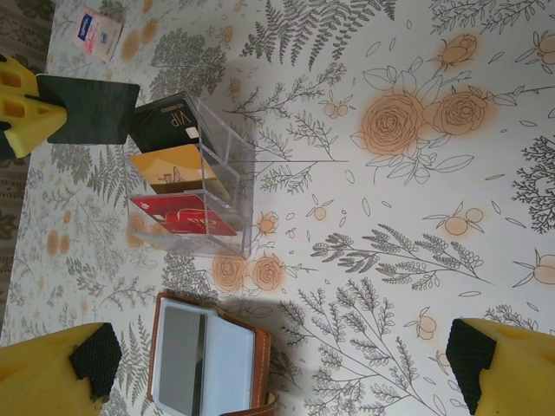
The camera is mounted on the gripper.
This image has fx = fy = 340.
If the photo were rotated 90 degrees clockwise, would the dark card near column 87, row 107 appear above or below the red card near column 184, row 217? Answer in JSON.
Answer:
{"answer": "above"}
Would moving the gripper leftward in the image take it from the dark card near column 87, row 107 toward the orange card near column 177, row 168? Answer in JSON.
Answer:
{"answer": "no"}
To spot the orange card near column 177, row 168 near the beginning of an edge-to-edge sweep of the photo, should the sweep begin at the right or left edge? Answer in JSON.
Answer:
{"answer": "left"}
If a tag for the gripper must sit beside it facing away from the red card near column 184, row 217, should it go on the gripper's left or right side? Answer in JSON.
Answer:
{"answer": "right"}
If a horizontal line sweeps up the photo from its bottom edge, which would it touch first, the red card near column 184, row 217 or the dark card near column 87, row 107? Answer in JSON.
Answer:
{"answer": "the red card"}
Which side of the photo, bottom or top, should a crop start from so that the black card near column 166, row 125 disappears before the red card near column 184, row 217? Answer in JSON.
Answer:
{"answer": "top"}
